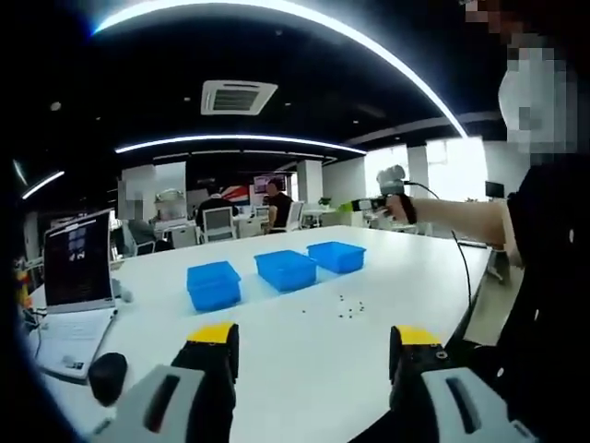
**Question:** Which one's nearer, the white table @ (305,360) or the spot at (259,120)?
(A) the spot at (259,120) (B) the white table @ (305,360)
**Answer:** (B) the white table @ (305,360)

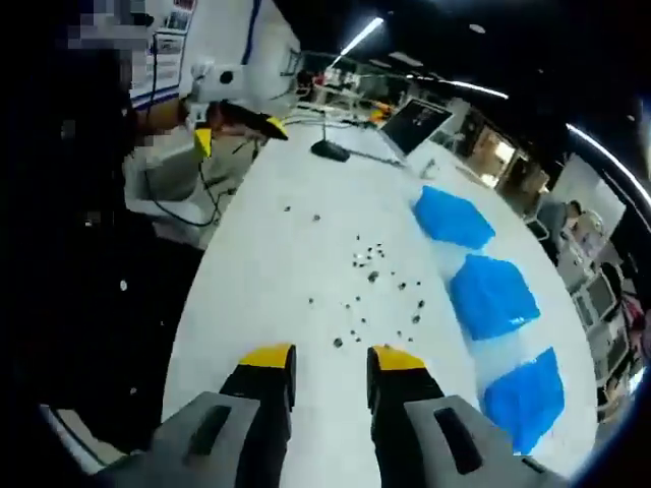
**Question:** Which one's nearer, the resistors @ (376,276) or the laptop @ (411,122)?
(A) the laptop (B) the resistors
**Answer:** (B) the resistors

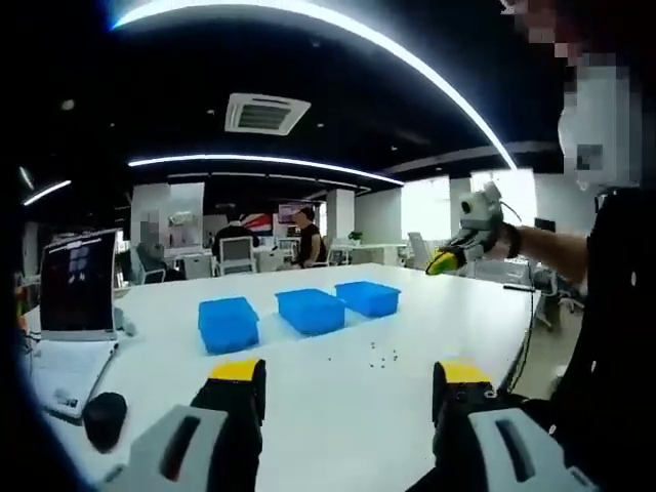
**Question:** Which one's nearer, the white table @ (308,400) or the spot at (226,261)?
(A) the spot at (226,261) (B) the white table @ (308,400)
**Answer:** (B) the white table @ (308,400)

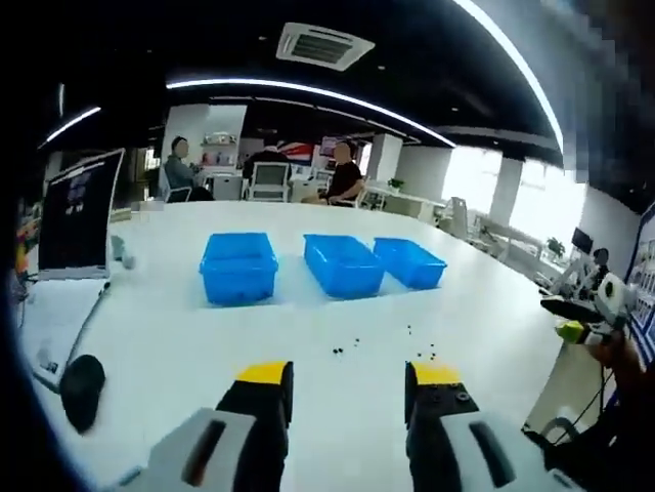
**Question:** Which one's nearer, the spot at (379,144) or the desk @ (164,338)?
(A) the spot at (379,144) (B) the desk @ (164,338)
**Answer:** (B) the desk @ (164,338)

